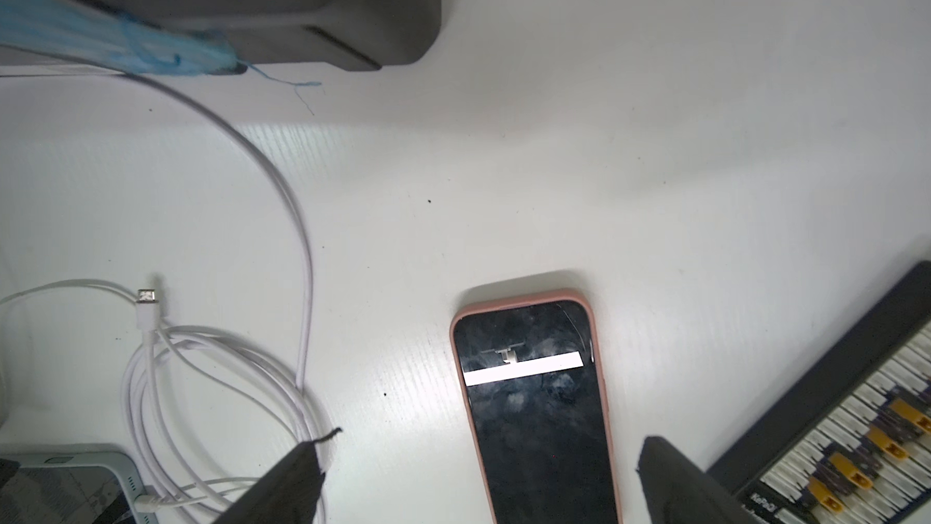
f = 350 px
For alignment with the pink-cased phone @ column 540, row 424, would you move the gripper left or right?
Right.
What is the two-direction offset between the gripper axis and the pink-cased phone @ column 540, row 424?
3.3 centimeters right, 7.0 centimeters down.
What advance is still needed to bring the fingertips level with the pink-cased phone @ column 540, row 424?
7.1 centimeters.
